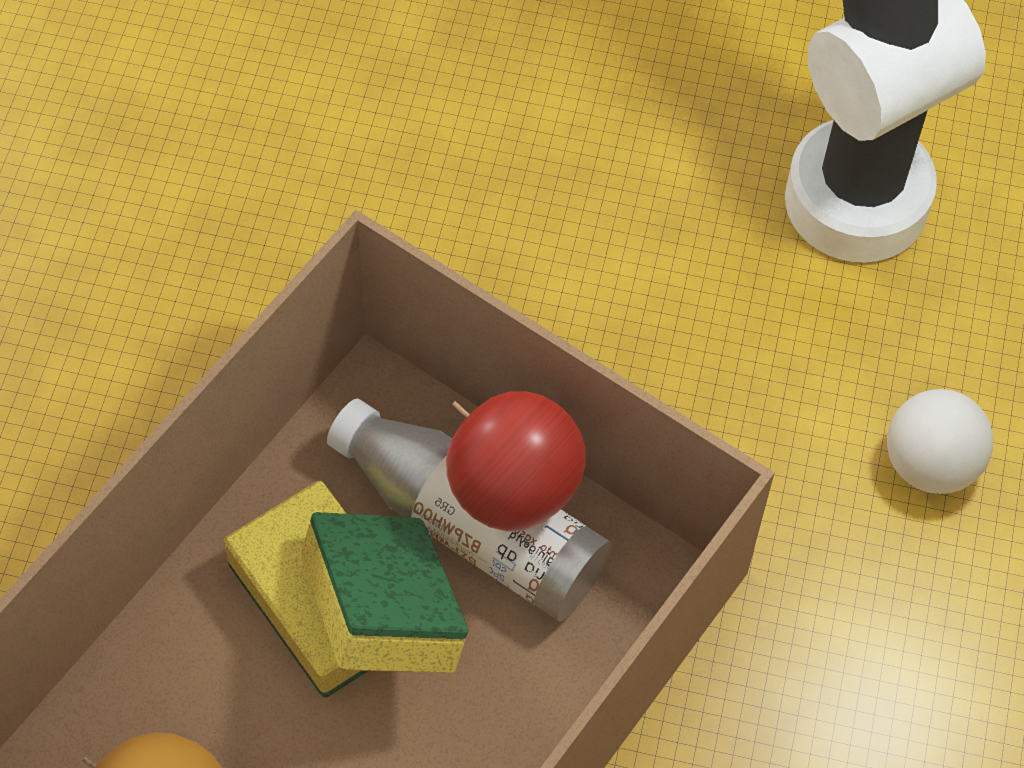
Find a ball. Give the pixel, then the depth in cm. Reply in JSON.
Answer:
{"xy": [940, 441], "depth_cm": 120.5}

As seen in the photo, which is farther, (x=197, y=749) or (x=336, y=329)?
(x=336, y=329)

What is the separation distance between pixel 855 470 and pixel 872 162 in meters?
0.171

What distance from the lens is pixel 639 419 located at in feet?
3.790

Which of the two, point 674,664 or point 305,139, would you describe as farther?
point 305,139

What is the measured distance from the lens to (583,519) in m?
1.234

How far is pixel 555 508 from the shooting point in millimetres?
1138

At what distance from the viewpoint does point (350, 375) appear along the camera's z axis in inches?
50.17

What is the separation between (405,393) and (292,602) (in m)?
0.155

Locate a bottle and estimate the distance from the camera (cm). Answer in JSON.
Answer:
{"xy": [424, 492], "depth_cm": 119.0}

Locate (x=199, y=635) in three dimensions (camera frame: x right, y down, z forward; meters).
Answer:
(-0.164, 0.132, 1.196)

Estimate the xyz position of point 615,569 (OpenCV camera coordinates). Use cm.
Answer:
(5.6, 9.9, 121.9)

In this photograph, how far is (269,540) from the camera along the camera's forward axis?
1188mm

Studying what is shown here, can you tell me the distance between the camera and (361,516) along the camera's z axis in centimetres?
117.8

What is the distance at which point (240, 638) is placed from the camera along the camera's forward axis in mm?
1196

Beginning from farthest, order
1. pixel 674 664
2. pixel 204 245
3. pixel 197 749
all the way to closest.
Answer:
pixel 204 245
pixel 674 664
pixel 197 749

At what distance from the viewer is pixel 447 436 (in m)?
1.213

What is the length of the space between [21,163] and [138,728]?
0.366 meters

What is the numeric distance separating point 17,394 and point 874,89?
49.8 centimetres
